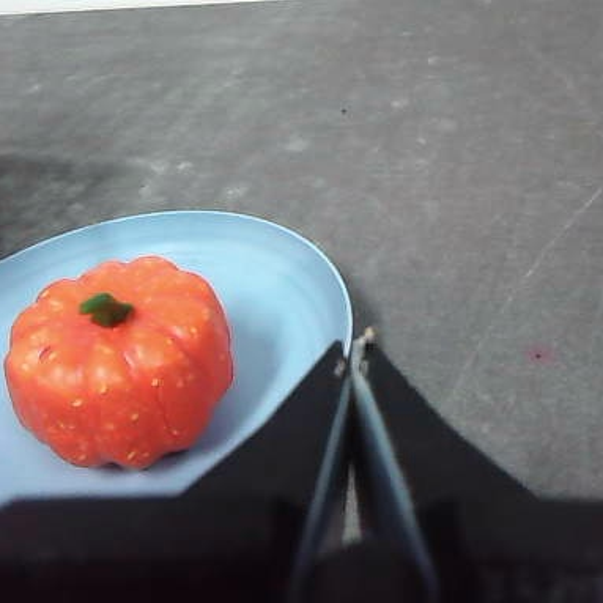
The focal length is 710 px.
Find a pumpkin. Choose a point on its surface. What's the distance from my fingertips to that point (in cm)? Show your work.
Where the fingertips would meet: at (352, 359), depth ≈ 13.4 cm
Pumpkin: at (118, 359), depth ≈ 24.0 cm
Forward = object depth − fingertip depth = 24.0 − 13.4 = 10.6 cm
Right of the fingertips ≈ -7.9 cm
Down from the fingertips ≈ 2.0 cm
Distance = √(forward² + right² + down²) = √(10.6² + (-7.9)² + 2.0²) = 13.4 cm
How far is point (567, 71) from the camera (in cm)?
52.2
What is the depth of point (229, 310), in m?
0.334
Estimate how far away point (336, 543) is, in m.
0.106
